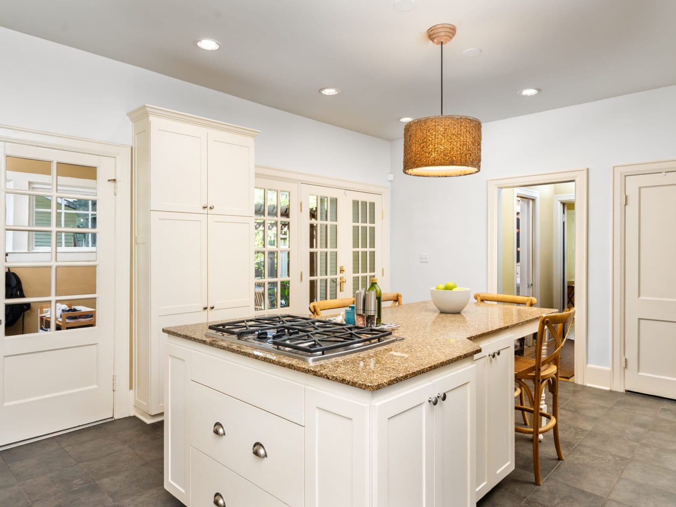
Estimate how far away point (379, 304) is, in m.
2.145
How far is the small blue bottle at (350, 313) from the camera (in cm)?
220.1
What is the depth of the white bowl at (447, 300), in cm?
271.3
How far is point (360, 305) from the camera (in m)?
2.070
